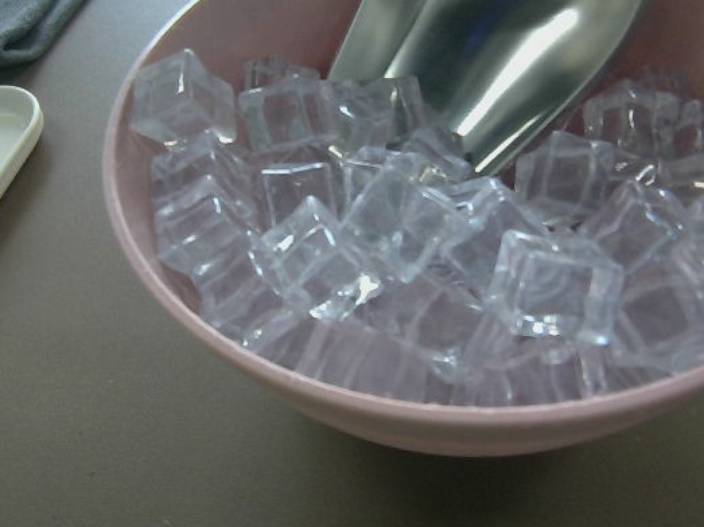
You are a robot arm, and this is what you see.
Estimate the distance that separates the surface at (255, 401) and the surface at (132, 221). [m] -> ~0.095 m
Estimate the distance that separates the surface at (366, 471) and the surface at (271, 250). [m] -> ~0.086 m
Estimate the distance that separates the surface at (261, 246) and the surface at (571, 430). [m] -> ~0.090 m
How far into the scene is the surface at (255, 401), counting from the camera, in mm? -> ~227 mm
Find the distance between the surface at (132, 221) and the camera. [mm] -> ~156 mm
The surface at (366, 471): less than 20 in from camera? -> Yes
